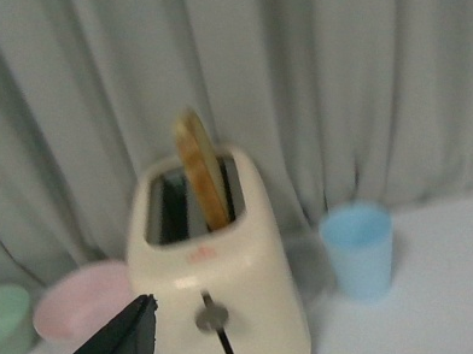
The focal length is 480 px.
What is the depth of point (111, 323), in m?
0.091
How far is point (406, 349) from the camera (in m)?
0.460
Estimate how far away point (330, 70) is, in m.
0.478
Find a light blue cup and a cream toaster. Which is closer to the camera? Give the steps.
Light blue cup: at (355, 231), depth ≈ 52.8 cm
Cream toaster: at (232, 328), depth ≈ 37.7 cm
Depths: 37.7 < 52.8
Closer to the camera: cream toaster
